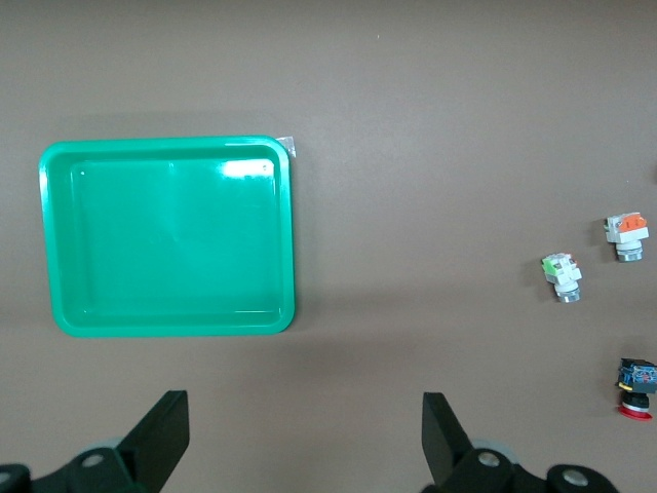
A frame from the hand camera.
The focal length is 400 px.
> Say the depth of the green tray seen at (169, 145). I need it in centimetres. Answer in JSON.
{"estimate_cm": 51.4}
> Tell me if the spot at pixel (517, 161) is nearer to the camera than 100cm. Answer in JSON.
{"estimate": true}
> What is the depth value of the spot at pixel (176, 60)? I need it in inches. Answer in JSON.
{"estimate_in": 20.4}
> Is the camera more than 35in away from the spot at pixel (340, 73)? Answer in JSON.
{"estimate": false}
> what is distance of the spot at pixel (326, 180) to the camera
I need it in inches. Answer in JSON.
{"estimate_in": 21.1}
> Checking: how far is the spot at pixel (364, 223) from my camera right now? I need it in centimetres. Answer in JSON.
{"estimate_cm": 54.3}
